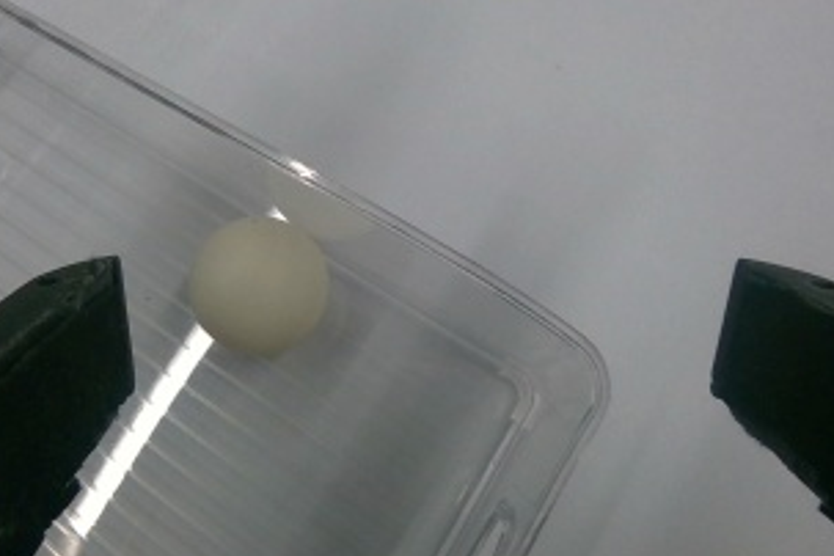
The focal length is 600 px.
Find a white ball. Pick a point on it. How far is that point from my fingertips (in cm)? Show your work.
Where the fingertips would meet: pixel (419, 279), depth: about 11.4 cm
White ball: pixel (260, 265), depth: about 19.2 cm
Forward = object depth - fingertip depth = 19.2 - 11.4 = 7.8 cm
Right of the fingertips: about -4.4 cm
Down from the fingertips: about 0.1 cm
Total distance = sqrt(forward^2 + right^2 + down^2) = sqrt(7.8^2 + (-4.4)^2 + 0.1^2) = 9.0 cm
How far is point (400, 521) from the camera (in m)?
0.182
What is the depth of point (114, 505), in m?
0.192
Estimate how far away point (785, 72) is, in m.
0.206
